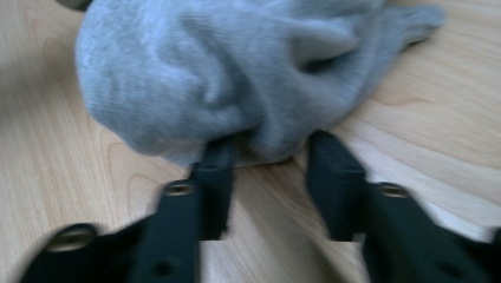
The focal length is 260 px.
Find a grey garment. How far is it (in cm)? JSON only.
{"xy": [202, 70], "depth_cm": 8.2}
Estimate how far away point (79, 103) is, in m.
0.18
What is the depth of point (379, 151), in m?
0.11
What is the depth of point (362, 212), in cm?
7.2
